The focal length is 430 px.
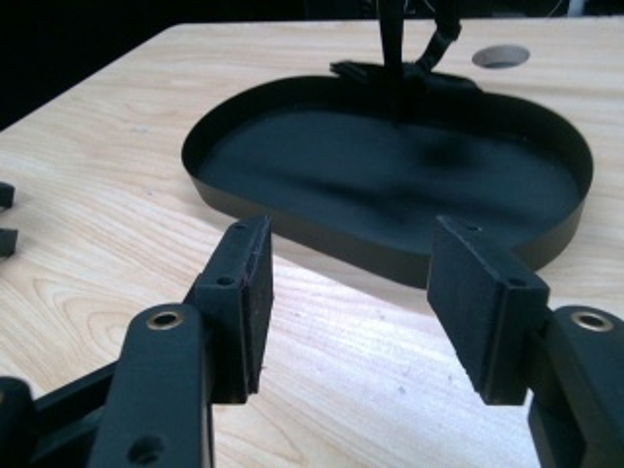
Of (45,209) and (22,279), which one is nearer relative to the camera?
(22,279)

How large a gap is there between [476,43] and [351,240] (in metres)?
0.302

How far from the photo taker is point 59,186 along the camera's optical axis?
0.410 m

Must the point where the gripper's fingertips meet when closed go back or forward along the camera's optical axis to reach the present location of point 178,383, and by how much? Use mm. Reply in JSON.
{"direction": "back", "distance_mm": 57}

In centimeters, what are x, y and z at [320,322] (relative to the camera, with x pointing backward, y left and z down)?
(-23.1, -0.5, 4.8)

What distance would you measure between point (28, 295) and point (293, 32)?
43.8 centimetres

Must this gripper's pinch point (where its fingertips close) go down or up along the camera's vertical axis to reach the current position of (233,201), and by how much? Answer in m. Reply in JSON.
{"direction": "up", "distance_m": 0.028}

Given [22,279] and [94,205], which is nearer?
[22,279]

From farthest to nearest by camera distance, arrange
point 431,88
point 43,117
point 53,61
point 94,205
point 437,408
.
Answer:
point 53,61 > point 43,117 > point 94,205 > point 431,88 > point 437,408

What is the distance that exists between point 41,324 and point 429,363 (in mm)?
247

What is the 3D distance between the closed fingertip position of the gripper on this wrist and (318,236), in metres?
0.141

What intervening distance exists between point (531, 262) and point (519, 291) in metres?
0.161

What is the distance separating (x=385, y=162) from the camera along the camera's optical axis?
1.022 feet

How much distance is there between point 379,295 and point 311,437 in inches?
3.24

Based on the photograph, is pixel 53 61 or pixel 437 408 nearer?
pixel 437 408

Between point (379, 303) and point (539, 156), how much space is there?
15.2 cm

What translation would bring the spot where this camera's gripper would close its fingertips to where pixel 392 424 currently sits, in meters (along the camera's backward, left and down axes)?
(-0.073, -0.025, 0.077)

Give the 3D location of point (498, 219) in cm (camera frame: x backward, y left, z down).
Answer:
(-24.8, -11.0, -0.9)

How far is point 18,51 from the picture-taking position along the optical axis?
0.801 m

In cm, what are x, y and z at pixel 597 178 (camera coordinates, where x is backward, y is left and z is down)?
(-25.7, -17.6, -3.4)

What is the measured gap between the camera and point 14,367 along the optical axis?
0.258 meters

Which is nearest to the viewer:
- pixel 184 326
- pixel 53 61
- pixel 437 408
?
pixel 184 326

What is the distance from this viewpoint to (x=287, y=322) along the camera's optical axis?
0.236 metres

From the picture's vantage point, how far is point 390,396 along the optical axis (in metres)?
0.194

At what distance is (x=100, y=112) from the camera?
51.6 centimetres

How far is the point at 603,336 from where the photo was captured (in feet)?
0.204

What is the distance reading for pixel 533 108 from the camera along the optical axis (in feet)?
0.893
